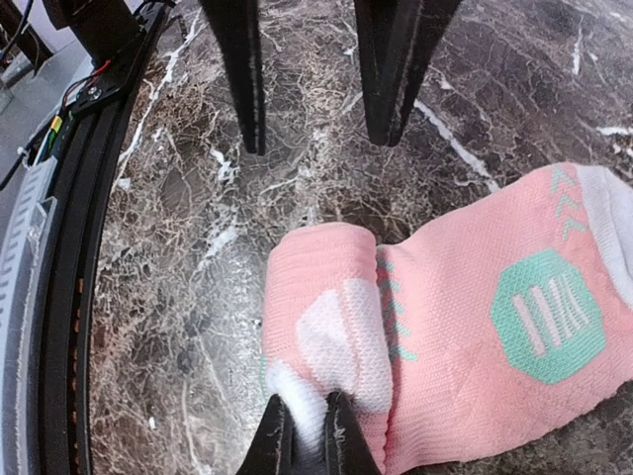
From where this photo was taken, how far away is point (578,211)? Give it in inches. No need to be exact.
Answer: About 4 in.
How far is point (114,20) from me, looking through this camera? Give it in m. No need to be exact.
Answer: Roughly 0.25 m from the viewpoint.
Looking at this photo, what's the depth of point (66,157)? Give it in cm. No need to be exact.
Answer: Estimated at 23 cm.
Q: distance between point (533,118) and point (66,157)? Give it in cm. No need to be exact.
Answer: Estimated: 34 cm.
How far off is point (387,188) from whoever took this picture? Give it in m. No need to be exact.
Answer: 0.15 m or so.
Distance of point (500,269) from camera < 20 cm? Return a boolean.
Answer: True
